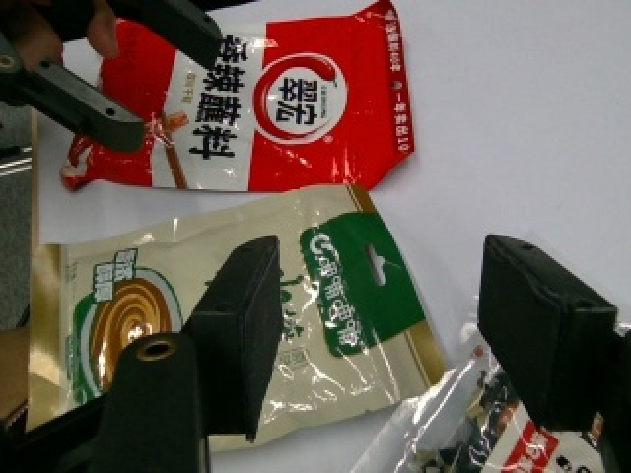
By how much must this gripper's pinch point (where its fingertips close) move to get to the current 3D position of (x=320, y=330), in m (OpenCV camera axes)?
(-0.014, 0.039, 0.096)

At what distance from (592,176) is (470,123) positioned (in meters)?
0.08

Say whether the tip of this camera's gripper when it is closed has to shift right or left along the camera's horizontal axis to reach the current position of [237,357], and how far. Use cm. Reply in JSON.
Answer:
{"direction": "left", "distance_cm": 2.9}

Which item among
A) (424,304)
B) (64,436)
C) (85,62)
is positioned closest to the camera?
(64,436)

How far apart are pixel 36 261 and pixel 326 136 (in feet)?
0.58

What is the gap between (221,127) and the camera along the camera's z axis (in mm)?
281

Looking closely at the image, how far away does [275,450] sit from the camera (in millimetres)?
189

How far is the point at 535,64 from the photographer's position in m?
0.30

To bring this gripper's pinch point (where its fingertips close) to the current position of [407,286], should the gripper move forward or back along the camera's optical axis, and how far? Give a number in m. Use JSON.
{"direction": "forward", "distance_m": 0.086}

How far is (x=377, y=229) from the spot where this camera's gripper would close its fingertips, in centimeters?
11.4

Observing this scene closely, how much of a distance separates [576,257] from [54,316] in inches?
10.64

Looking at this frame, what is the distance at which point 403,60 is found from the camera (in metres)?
0.29

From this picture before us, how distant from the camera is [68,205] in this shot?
265 millimetres

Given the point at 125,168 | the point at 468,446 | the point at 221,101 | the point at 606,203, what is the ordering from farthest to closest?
the point at 221,101 → the point at 125,168 → the point at 606,203 → the point at 468,446

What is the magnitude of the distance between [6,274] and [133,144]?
1.06 m

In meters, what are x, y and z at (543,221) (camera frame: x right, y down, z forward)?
(0.130, -0.008, 0.236)

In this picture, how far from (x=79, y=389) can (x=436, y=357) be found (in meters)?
0.16

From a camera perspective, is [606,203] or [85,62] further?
[85,62]

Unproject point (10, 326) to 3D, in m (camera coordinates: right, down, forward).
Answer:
(-0.652, 0.193, 0.962)

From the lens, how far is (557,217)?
236 millimetres

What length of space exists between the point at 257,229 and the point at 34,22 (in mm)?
137

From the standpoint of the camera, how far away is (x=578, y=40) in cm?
31.1

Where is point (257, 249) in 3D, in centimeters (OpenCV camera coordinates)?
(-1.2, 0.3, 9.4)

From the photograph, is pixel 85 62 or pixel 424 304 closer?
pixel 424 304

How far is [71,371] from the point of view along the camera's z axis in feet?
0.65

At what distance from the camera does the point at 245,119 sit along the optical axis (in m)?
0.29
